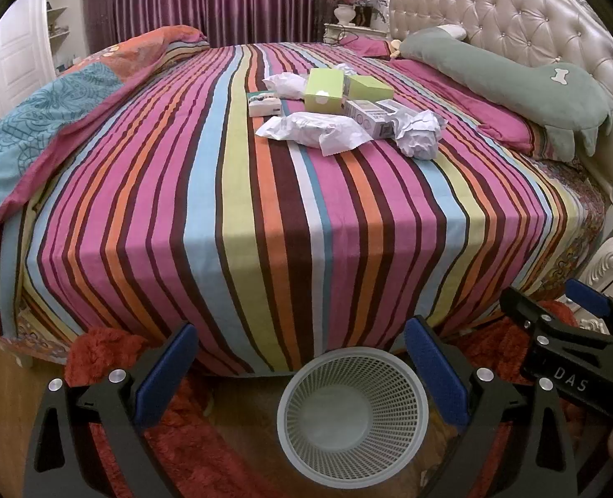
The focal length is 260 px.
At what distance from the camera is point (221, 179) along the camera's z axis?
256mm

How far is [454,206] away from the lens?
262 millimetres

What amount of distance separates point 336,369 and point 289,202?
1.176ft

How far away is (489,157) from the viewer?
1.128 ft

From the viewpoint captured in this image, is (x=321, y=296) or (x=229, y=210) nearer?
(x=229, y=210)

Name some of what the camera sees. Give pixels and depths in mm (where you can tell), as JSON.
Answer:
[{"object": "mesh basket", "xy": [352, 416]}, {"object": "flattened wrapper", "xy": [317, 131], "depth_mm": 262}, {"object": "crumpled paper ball", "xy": [421, 133], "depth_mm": 264}]

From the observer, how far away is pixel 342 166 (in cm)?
27.4

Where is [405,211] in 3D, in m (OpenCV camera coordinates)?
(0.102, -0.040, 0.249)

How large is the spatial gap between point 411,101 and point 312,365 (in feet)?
1.908

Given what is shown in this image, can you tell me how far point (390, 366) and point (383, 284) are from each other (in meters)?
0.215

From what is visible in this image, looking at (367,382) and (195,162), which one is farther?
(367,382)

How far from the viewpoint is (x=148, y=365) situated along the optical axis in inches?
2.84

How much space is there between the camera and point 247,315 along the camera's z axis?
280 millimetres

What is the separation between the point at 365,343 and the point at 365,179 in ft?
0.902

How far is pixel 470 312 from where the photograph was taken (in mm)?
395

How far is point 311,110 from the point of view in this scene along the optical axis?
0.350 meters

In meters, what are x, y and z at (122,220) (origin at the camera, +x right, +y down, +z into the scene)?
(-0.198, -0.032, 0.223)

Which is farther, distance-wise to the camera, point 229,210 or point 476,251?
point 476,251
